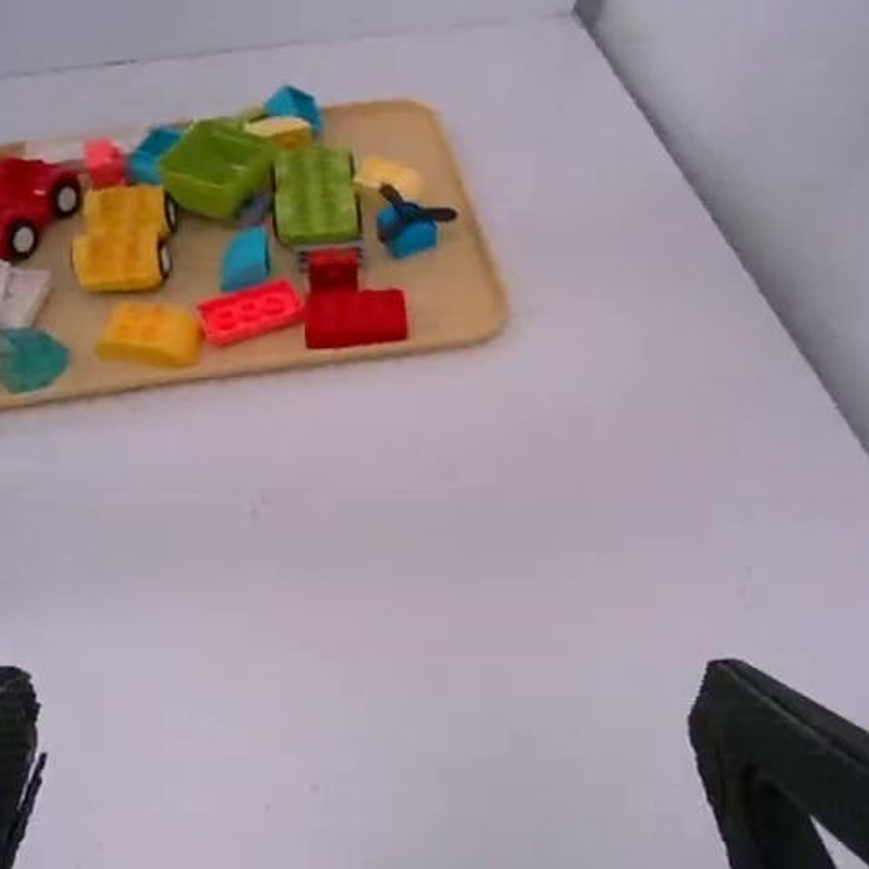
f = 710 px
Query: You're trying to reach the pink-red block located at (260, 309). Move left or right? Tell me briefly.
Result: Left, no doubt.
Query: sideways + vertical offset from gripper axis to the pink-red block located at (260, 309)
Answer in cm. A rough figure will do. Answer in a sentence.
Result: Go 7cm to the left and 5cm down.
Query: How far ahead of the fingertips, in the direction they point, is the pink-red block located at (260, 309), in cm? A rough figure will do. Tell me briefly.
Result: 38cm.
